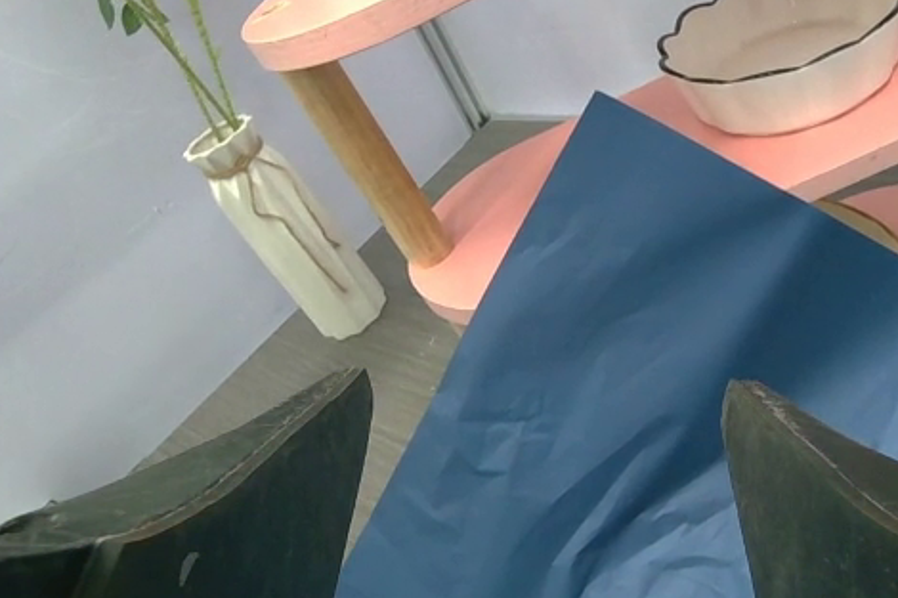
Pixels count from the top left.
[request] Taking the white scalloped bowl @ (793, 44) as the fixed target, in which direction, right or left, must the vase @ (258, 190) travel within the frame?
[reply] right
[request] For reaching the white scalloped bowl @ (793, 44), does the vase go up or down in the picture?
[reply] up
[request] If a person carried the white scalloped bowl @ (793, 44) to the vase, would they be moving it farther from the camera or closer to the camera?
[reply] farther
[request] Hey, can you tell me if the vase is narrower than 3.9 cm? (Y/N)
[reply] N
